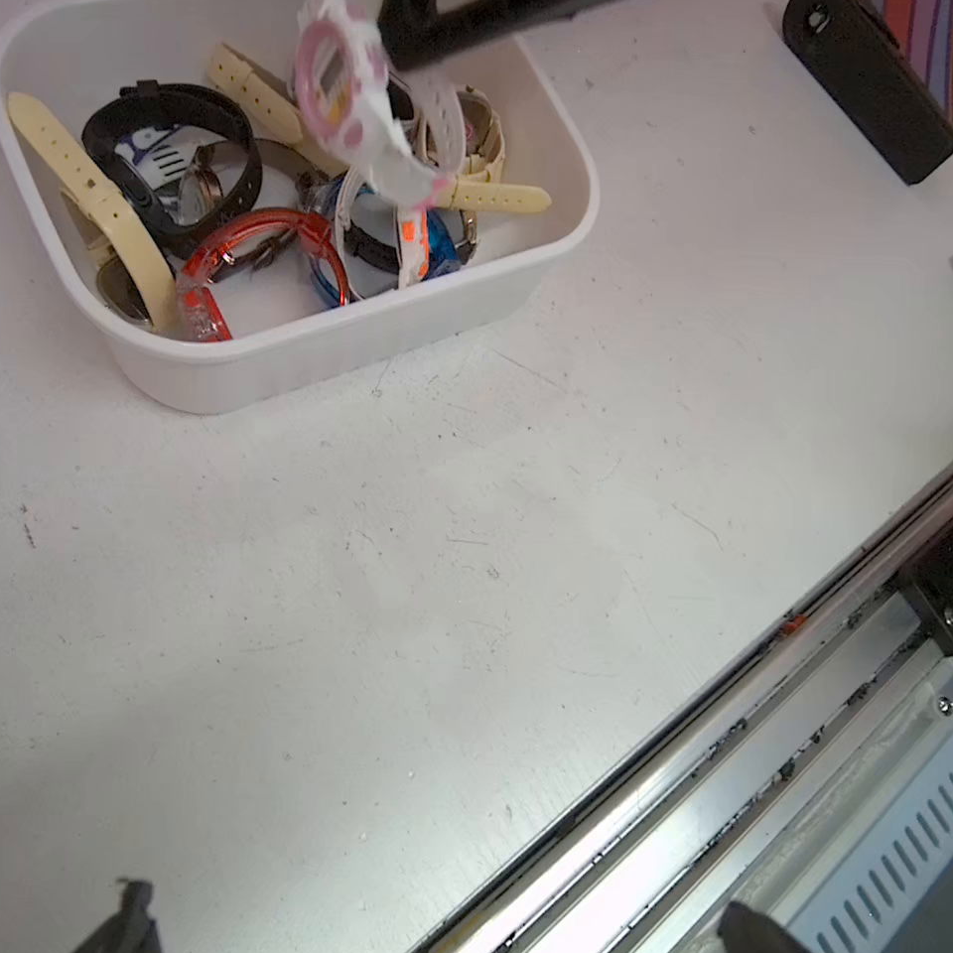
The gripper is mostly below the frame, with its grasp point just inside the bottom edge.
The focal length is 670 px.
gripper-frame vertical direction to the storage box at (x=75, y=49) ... up
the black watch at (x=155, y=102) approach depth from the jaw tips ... 11.4 inches
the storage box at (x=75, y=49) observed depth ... 10.8 inches
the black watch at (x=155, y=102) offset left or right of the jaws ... left 4.8 inches
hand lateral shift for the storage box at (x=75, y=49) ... left 5.8 inches
